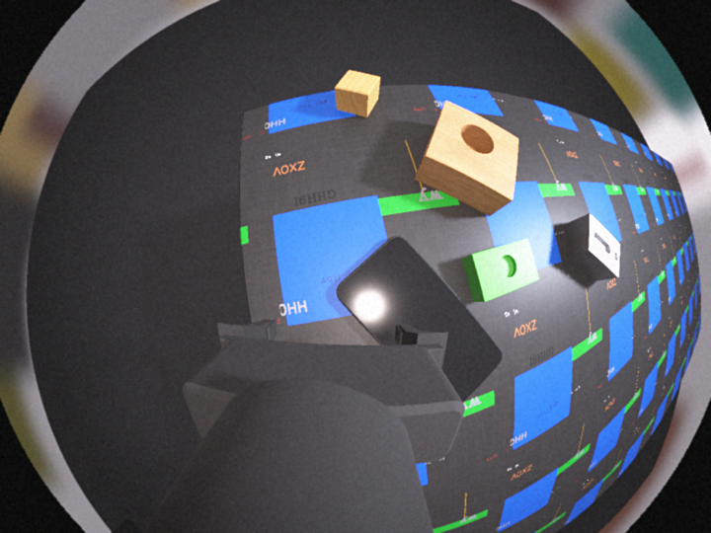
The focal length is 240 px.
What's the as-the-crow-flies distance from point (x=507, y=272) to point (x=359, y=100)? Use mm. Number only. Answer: 224
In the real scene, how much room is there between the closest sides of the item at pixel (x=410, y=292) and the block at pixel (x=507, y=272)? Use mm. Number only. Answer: 10
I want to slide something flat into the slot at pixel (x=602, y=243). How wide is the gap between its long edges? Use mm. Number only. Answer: 13
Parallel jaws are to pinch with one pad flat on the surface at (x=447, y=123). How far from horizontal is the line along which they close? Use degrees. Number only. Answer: 90
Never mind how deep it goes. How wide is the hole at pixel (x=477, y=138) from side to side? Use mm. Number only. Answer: 36
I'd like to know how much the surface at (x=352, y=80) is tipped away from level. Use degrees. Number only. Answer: 0
